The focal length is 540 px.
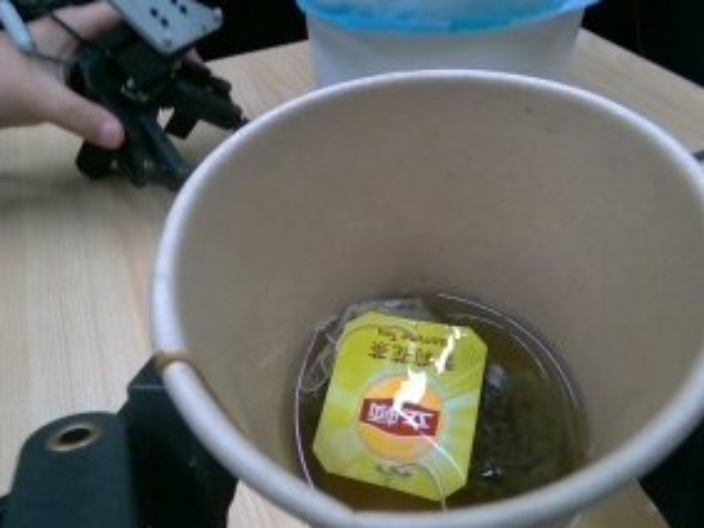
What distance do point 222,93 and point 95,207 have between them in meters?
0.125

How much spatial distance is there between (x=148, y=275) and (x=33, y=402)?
3.84 inches

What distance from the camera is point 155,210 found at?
1.300 ft

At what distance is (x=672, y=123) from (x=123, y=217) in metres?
0.445

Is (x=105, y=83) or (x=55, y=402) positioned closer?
(x=55, y=402)

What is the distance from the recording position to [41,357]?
304 mm

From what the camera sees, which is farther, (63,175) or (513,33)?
(63,175)

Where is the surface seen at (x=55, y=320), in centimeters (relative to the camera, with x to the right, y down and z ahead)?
(-17.4, 3.3, 32.4)

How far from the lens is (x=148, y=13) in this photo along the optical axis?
0.320 metres

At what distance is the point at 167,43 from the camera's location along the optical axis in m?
0.321

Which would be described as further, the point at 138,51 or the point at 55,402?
the point at 138,51

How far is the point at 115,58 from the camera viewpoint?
338 millimetres

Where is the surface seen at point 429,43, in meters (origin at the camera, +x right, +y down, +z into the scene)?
(0.042, -0.121, 0.297)

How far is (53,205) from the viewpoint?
1.336 ft

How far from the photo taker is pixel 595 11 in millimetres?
1455

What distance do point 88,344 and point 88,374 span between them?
0.022 m

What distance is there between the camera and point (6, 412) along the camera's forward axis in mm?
279

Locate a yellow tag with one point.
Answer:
(399, 404)
